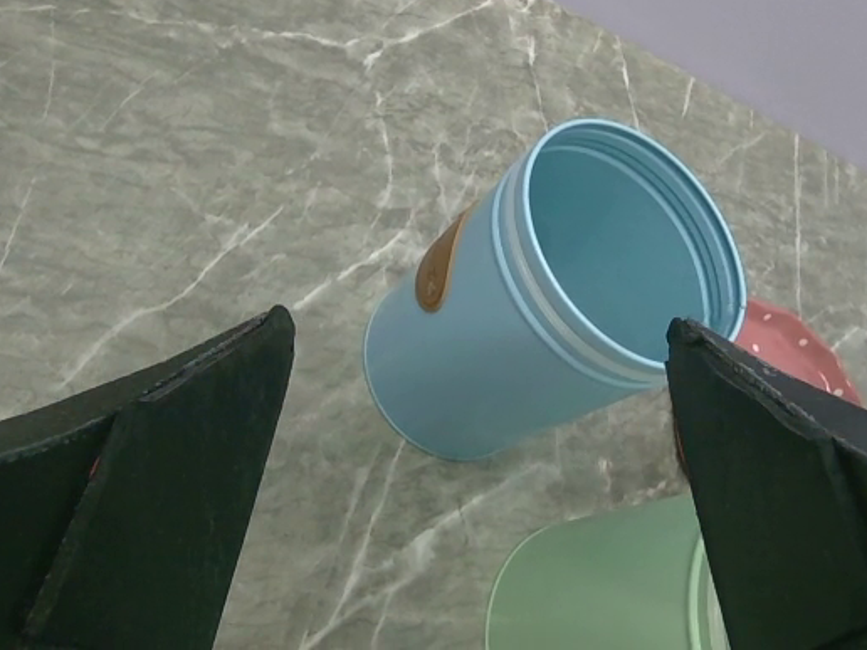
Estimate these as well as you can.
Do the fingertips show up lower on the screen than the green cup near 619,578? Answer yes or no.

no

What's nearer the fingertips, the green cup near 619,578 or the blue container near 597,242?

the green cup

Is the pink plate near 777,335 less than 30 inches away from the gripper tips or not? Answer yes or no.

yes

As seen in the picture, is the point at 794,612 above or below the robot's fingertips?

below

